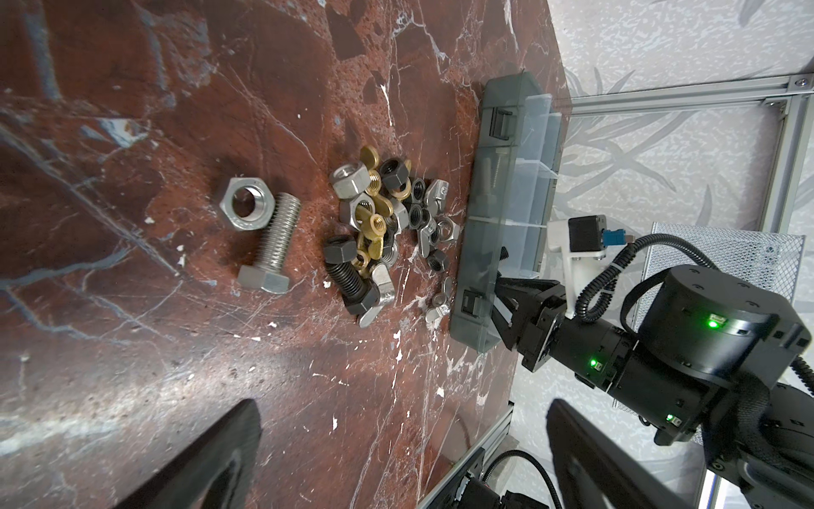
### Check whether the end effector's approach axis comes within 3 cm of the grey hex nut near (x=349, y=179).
Nope.

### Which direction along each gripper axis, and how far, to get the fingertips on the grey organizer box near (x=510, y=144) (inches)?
Right: 4.5 in; up: 1.9 in; forward: 10.2 in.

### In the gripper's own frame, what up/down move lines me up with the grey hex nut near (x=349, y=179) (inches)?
Up: 1.9 in.

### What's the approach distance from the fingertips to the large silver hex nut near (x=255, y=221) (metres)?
0.072 m.

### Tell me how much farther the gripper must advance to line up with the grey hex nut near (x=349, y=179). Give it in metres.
0.110 m.

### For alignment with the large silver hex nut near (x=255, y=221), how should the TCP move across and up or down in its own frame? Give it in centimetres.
Left: 7.4 cm; up: 3.7 cm.

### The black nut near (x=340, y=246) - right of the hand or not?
Nope.

